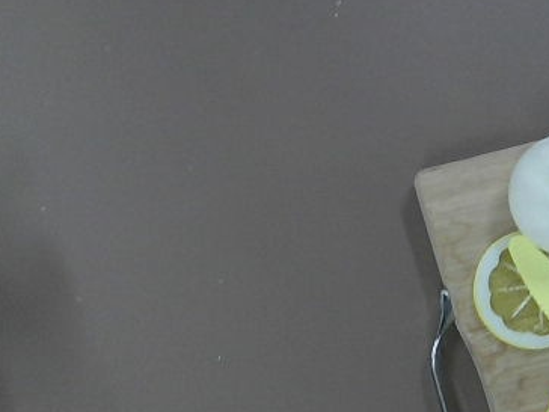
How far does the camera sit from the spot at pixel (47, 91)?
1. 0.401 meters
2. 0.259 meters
1
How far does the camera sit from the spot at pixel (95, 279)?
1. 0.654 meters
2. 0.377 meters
2
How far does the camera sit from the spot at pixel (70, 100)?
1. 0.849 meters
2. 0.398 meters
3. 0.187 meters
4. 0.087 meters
2
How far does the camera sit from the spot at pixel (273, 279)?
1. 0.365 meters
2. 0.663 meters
1
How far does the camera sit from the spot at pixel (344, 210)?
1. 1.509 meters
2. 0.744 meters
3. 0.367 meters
3
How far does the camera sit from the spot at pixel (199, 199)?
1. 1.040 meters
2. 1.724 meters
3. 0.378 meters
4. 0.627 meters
3
